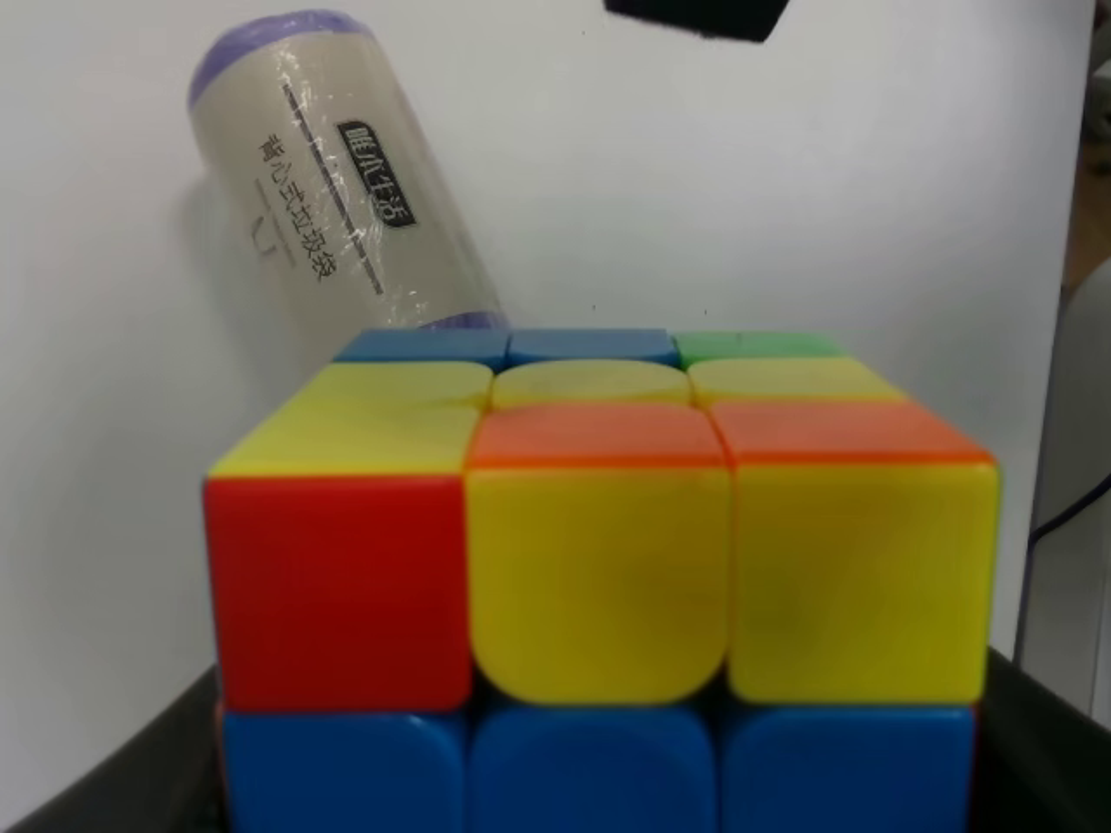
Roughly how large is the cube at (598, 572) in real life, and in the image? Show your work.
Real size ≈ 2.4 cm
Endpoints: (598, 403), (598, 703)
Size in the image = 703 - 403 = 300 px
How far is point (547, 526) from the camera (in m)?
0.072
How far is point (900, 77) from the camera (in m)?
0.364
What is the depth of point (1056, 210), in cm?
35.8
